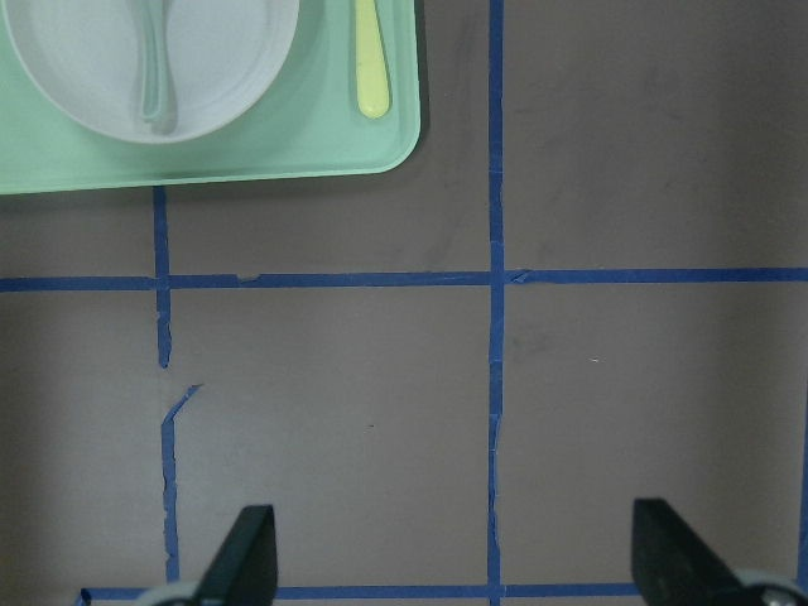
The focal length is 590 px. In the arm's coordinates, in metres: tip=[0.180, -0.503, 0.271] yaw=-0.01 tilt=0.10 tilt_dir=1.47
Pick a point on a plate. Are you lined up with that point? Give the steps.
Plate: pixel (77, 49)
Going straight down, the gripper lands at: (423, 380)
Gap right in the image ≈ -0.237 m
Gap up in the image ≈ 0.240 m
Image right, in the arm's axes = (cos(yaw), sin(yaw)) = (cos(-0.01), sin(-0.01)) = (1.000, -0.010)
Image up, in the arm's axes = (-sin(yaw), cos(yaw)) = (0.010, 1.000)
Move = gap right × image right + gap up × image up = -0.237 × (1.000, -0.010) + 0.240 × (0.010, 1.000) = (-0.235, 0.242) m
New position = tip + move = (0.180, -0.503) + (-0.235, 0.242) = (-0.055, -0.261) m
Length of the move = √((-0.235)² + 0.242²) = 0.337 m
Lined up (within 0.02 m)? 0.337 ≥ 0.02, so no
